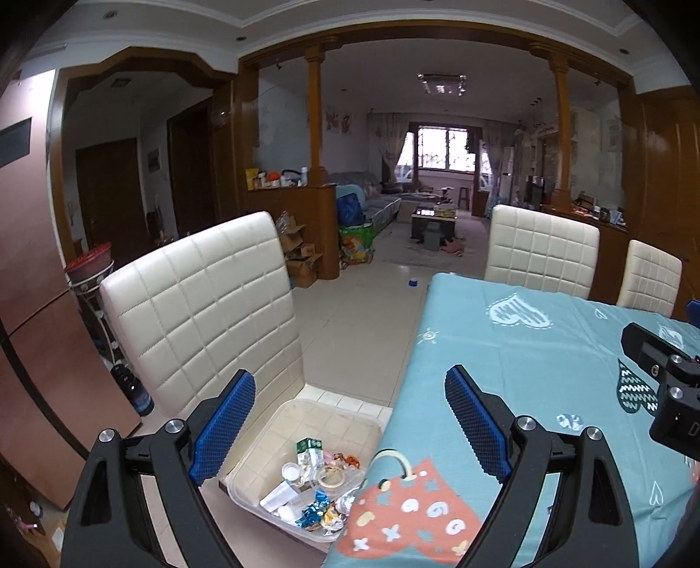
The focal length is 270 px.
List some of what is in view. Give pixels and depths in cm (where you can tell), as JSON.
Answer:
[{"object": "clear plastic bin", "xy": [345, 419]}, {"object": "cream chair", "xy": [197, 306], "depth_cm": 40.9}]

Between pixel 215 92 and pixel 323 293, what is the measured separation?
2313 millimetres

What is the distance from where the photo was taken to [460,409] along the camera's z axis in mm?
94

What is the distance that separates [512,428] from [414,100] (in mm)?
5552

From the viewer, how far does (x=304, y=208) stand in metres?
2.236

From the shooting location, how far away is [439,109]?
4.264 m

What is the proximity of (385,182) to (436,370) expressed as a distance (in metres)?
5.723

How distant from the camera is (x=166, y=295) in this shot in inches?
13.84

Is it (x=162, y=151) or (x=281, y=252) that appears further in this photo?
(x=162, y=151)

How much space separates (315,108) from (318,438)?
7.582ft

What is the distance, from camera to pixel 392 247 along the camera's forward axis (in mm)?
3299

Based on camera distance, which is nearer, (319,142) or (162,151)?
(319,142)

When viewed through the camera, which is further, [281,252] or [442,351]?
[281,252]

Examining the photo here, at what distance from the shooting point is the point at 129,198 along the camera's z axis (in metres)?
2.641

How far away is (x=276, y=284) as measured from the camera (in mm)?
575

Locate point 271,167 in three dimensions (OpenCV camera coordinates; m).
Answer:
(-0.803, -1.325, 2.444)

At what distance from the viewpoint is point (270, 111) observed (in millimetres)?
2201

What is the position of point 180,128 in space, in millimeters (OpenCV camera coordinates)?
(-2109, -2097, 2356)
